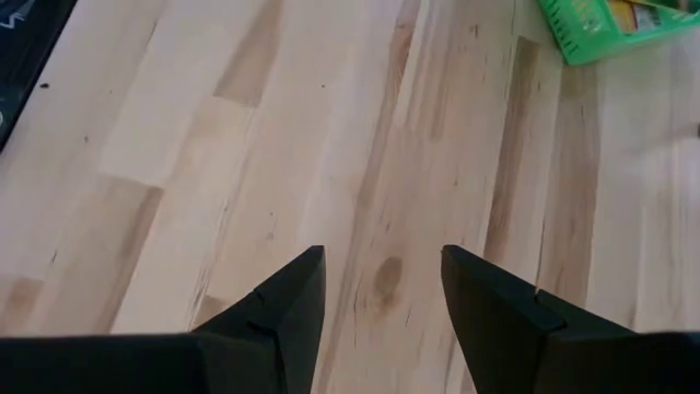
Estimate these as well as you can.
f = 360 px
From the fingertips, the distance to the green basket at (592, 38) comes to 0.271 metres.
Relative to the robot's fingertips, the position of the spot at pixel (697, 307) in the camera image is lower.
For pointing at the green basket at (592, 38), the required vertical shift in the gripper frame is up.
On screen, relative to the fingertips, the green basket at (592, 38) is higher.
